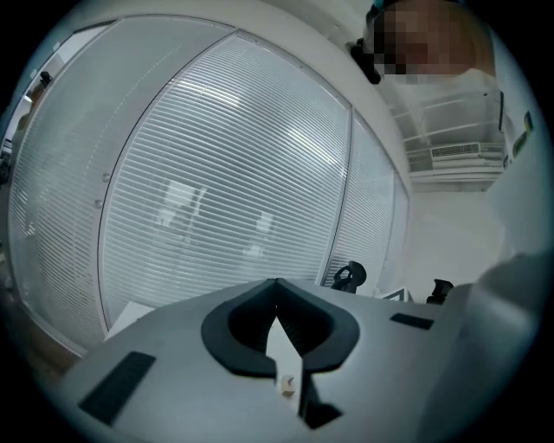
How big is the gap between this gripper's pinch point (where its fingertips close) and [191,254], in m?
0.434

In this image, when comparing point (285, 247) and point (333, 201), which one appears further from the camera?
point (333, 201)

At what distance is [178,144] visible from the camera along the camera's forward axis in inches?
13.97

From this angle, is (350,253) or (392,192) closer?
(350,253)

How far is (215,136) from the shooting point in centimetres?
41.5

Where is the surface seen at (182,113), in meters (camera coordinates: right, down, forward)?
(-0.353, -0.397, 0.340)

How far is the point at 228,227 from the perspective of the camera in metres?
0.467

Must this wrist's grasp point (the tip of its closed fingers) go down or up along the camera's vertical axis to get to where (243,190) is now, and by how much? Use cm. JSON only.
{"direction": "up", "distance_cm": 16.6}

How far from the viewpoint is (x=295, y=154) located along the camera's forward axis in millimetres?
590

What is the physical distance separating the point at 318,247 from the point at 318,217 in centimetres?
16.8

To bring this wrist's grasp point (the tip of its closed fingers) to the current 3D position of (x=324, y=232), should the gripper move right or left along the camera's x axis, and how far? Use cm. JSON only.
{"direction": "right", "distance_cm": 25.9}

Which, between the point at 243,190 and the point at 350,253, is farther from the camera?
the point at 350,253

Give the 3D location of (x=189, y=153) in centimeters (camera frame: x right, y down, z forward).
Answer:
(-30.7, -23.3, 37.8)

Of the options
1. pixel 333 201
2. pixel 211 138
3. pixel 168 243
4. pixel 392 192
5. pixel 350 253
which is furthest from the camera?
pixel 392 192

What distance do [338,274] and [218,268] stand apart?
2.346 feet

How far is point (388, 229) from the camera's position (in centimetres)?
123.2

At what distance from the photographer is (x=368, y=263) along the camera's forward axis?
1026 mm

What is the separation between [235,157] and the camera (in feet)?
1.508

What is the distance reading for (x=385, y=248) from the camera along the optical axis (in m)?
1.235

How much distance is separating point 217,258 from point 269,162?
1.449 ft

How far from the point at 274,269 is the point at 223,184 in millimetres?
420

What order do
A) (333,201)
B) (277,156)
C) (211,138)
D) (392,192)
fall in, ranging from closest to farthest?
1. (211,138)
2. (277,156)
3. (333,201)
4. (392,192)

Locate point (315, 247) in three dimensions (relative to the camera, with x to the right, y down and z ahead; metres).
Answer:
(0.209, 0.147, 0.686)

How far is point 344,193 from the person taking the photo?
2.549 feet

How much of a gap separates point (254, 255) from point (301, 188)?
0.383m

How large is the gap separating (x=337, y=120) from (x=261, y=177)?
0.754 m

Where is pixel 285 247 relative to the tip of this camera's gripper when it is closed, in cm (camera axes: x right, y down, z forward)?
(3.0, 7.6, 48.5)
